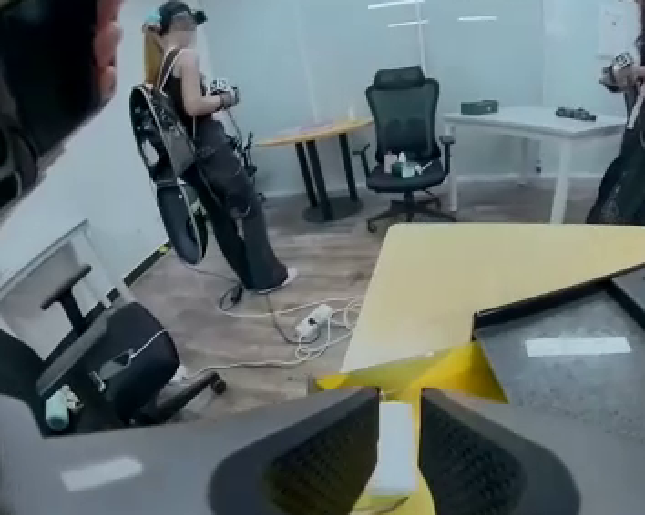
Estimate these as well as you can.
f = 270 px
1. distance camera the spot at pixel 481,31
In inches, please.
60.0 in.
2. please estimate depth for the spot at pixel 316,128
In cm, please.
197.4 cm.
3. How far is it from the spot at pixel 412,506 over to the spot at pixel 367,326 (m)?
0.179 m.
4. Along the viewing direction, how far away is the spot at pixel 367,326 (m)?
0.295 m.
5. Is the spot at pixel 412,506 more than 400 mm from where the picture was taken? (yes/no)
No.
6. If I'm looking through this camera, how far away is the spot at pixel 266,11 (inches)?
82.3 in.
